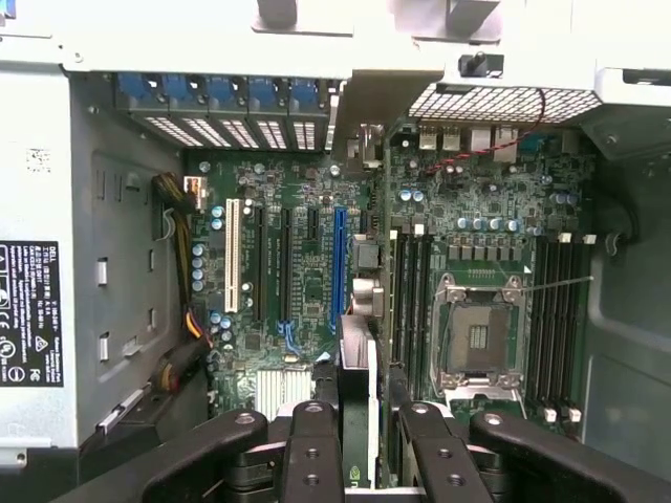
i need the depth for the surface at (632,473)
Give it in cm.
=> 8.1 cm
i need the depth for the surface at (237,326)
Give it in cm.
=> 32.6 cm
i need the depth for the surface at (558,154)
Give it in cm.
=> 32.8 cm
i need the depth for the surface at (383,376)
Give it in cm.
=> 12.9 cm
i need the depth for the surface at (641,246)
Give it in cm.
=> 28.8 cm
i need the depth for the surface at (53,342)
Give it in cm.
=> 18.0 cm
